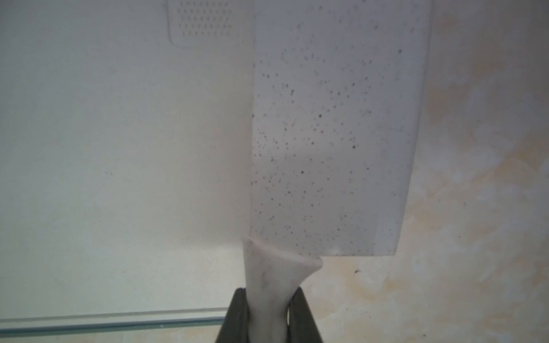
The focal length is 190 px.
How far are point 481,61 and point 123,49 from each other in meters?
0.243

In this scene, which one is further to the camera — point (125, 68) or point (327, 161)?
point (125, 68)

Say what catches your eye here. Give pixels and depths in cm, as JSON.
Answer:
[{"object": "knife", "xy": [333, 133], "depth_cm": 8.2}]

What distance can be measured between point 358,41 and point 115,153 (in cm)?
15.0

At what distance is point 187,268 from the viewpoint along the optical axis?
0.460ft

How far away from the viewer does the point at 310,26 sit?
7.5cm

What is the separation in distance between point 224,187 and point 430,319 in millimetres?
201

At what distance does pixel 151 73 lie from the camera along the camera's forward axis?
0.122 meters

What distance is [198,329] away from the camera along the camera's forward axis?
148 mm

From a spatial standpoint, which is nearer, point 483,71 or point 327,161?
point 327,161

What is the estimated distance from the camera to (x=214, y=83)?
12.5 cm

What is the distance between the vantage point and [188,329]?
14.8cm

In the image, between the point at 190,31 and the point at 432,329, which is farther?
the point at 432,329

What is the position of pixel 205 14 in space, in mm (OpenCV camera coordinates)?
(-41, -94, 120)

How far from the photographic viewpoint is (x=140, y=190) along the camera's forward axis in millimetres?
130

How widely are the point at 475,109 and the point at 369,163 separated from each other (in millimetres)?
128

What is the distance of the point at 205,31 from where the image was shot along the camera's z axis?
12.1 centimetres

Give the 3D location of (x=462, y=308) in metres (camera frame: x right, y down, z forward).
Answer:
(0.163, 0.106, 0.164)
